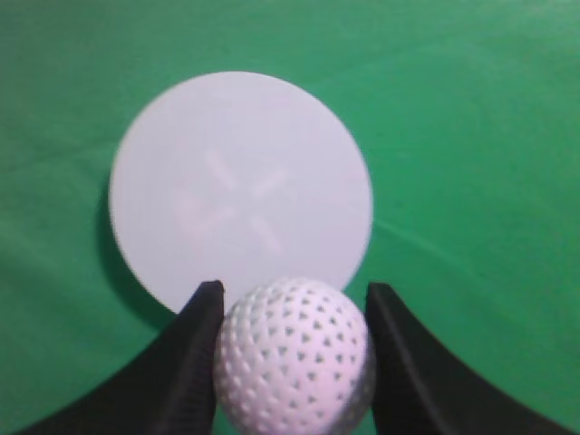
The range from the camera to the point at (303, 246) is 20.5 centimetres.
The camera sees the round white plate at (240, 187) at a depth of 20.7 centimetres.
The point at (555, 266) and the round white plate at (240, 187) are 14.2 centimetres apart.
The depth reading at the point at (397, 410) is 8.4 centimetres.
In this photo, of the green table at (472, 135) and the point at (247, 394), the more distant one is the green table at (472, 135).
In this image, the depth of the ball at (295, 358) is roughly 9.2 centimetres.
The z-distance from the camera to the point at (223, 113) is 20.7 centimetres.
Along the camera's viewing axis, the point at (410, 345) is 8.7 centimetres out.
